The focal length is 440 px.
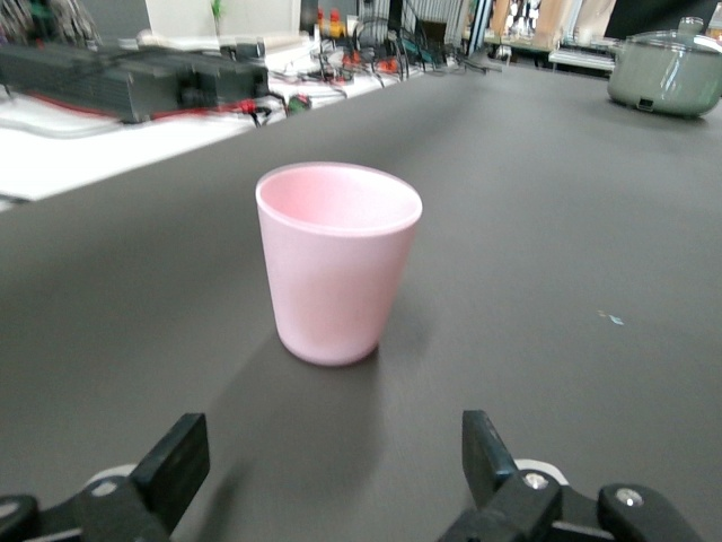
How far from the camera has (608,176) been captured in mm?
558

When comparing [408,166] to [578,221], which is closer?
[578,221]

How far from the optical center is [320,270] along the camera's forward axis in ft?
0.588

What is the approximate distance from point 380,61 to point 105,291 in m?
1.127

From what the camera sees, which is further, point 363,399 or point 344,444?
point 363,399

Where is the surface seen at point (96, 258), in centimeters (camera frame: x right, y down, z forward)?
(-17.3, -1.2, 28.0)

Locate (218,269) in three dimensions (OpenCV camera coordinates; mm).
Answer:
(-96, -4, 285)

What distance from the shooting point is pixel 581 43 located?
2.665 m

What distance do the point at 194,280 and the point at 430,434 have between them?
170 millimetres

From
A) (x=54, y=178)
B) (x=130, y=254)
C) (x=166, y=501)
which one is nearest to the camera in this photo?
(x=166, y=501)

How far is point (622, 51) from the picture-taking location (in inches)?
41.58

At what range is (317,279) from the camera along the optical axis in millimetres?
183

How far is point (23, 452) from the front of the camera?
0.546 ft

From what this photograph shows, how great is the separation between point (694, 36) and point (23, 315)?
1342 millimetres

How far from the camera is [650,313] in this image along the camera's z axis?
0.972 ft

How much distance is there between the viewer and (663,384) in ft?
0.778

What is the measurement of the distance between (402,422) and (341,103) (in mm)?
656

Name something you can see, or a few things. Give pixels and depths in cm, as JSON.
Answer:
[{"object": "cup", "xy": [337, 261], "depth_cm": 17.5}]
